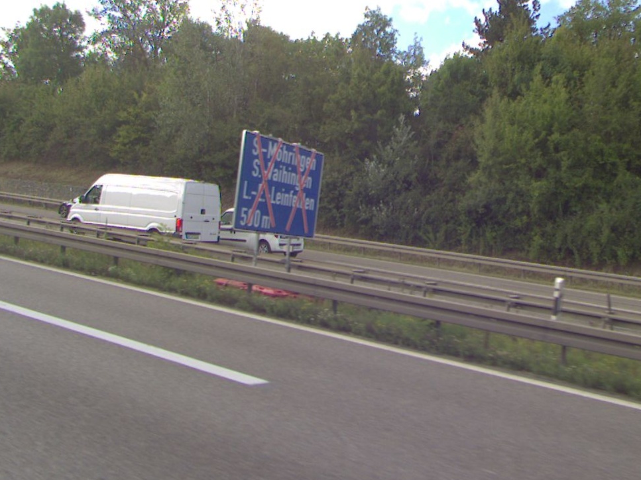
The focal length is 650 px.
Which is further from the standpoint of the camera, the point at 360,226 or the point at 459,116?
the point at 459,116

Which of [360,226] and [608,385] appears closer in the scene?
[608,385]

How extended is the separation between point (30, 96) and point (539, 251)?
4600cm

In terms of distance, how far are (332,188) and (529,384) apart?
28844 millimetres

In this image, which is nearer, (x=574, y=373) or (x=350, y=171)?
(x=574, y=373)

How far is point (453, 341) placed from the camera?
9557 millimetres

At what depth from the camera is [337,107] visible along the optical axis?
37367 millimetres

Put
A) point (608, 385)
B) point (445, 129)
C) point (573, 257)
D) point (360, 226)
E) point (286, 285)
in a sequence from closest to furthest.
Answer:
point (608, 385) < point (286, 285) < point (573, 257) < point (360, 226) < point (445, 129)

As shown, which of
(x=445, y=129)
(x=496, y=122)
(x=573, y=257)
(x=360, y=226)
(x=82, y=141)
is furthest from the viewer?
(x=82, y=141)

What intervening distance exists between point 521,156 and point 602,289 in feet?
27.5

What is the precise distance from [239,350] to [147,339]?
3.45 feet

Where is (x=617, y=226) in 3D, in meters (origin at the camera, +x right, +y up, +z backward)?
(14.01, 0.63, -29.64)

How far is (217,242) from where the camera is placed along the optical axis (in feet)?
74.0

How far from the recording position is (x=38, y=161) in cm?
5345

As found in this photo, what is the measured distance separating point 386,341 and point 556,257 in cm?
2190

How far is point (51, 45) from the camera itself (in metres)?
64.2

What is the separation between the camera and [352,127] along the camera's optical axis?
120ft

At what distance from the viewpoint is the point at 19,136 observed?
55.1m

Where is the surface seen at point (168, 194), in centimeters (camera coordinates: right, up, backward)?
(-510, 149, -2293)

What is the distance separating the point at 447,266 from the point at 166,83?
28.8m

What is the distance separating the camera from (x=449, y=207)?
3312 centimetres

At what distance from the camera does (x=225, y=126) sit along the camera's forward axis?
140 ft

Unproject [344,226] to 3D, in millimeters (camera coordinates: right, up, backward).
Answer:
(1393, 744, -36235)
